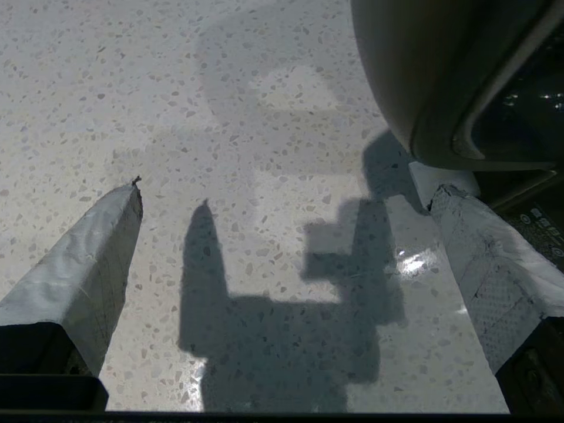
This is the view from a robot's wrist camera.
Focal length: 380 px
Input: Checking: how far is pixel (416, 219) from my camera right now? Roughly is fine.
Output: Depth: 18 cm.
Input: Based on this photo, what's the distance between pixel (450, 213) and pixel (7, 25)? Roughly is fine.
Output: Roughly 25 cm.
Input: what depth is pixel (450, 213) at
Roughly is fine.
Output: Somewhere near 11 cm.
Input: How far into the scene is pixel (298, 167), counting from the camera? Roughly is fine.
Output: Somewhere near 19 cm.
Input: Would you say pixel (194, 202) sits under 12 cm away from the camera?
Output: no
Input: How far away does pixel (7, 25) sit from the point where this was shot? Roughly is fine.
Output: 21 cm, roughly.
